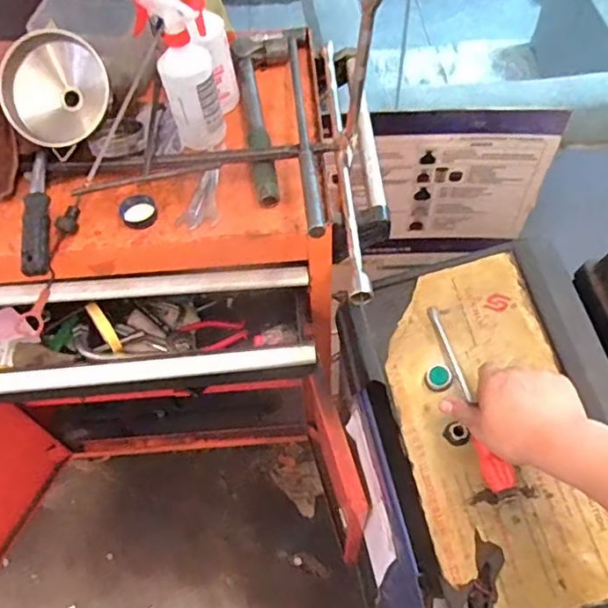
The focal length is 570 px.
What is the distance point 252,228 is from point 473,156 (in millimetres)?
664

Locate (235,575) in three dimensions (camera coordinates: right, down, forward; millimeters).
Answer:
(-167, 661, 1384)

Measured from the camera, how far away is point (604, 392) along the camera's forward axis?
64.5cm

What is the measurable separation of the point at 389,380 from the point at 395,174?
67.2 centimetres

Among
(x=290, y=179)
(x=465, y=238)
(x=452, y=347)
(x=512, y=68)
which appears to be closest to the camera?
(x=452, y=347)

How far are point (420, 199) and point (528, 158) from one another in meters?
0.25

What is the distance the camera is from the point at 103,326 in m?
0.88

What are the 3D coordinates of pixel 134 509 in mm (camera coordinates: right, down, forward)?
(-428, 517, 1438)

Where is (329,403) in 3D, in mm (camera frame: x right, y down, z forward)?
(40, 157, 900)

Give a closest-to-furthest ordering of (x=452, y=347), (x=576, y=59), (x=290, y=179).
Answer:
1. (x=452, y=347)
2. (x=290, y=179)
3. (x=576, y=59)

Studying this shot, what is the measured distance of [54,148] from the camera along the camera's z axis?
0.74 metres

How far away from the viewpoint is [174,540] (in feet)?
4.61

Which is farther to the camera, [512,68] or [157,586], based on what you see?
[512,68]

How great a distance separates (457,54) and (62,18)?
1.27 metres

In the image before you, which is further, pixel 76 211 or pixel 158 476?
pixel 158 476

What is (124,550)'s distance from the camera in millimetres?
1401

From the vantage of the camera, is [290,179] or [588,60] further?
[588,60]

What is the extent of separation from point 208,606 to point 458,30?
249.2 cm

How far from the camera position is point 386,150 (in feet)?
3.98

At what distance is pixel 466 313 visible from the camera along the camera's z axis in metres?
0.71

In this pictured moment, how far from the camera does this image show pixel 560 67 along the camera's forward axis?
166.2cm

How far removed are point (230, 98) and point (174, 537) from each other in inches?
41.84

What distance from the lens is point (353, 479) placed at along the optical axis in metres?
0.85
